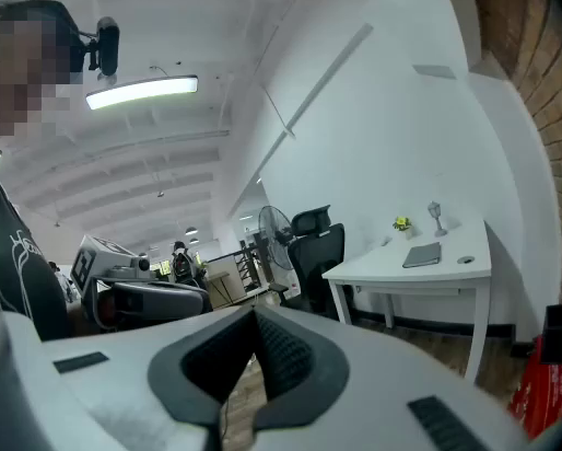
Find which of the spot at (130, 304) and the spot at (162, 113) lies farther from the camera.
the spot at (162, 113)
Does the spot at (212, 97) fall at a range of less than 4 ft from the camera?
no
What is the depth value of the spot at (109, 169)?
8.0 ft
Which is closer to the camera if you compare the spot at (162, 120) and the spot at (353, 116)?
the spot at (353, 116)
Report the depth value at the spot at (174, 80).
3.8 ft
